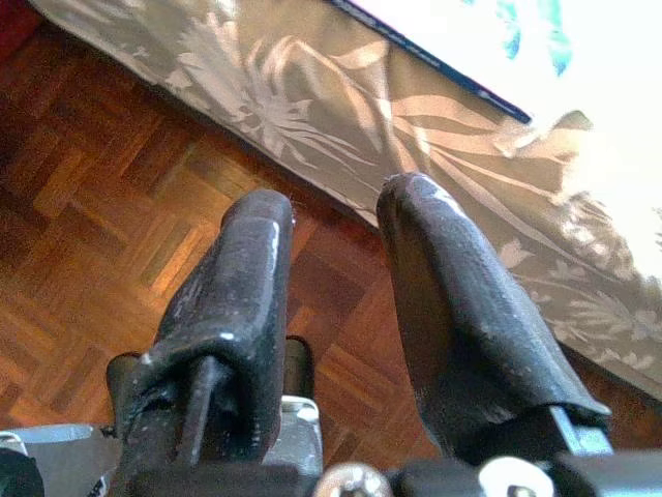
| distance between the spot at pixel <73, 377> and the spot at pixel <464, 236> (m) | 0.79 |
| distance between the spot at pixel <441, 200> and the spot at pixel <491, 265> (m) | 0.02 |
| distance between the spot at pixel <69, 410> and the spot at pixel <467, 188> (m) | 0.72 |
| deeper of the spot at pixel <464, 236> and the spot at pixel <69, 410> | spot at pixel <69, 410> |
